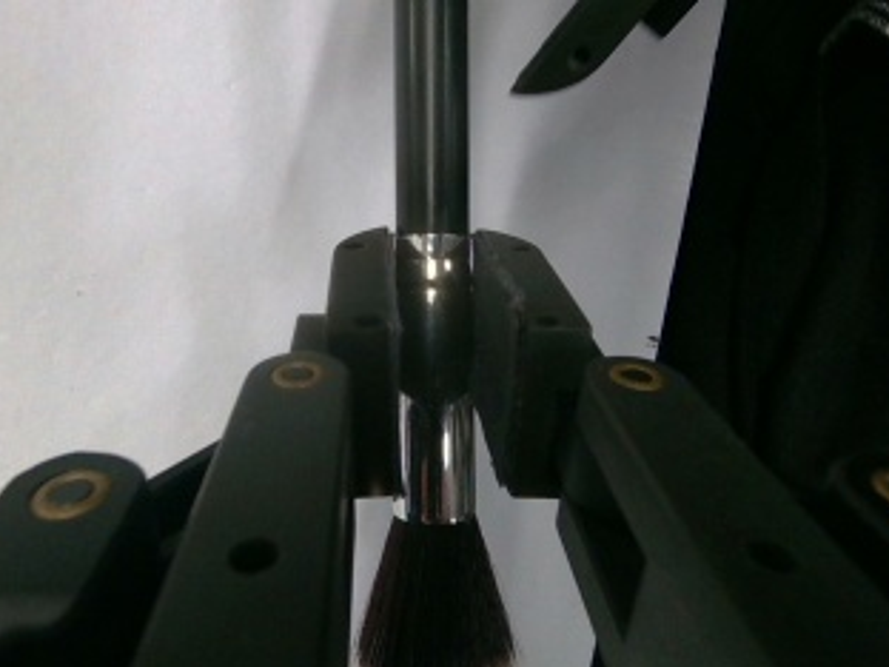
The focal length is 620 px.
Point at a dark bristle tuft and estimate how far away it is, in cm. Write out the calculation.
Position in the image: (434, 639)
Endpoints: (371, 601), (500, 601)
Size in the image = 500 - 371 = 129 px
Real size: about 2.1 cm
Distance = focal length * real size / size in the image = 620 * 2.1 / 129 = 10.1 cm
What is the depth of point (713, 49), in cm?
18.1
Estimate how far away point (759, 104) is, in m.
0.183
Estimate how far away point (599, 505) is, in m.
0.078
